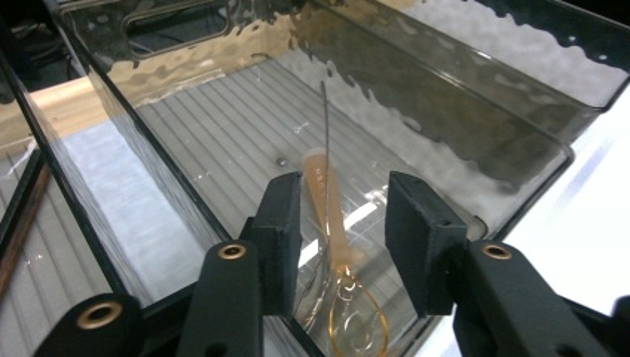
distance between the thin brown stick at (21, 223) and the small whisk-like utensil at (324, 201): 17.4 cm.
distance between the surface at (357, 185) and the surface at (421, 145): 5.3 cm.
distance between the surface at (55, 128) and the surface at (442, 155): 26.4 cm.
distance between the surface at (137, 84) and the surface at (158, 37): 3.9 cm.
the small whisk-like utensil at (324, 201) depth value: 21.2 cm.
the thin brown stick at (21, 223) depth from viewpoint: 18.0 cm.
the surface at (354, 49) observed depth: 22.9 cm.
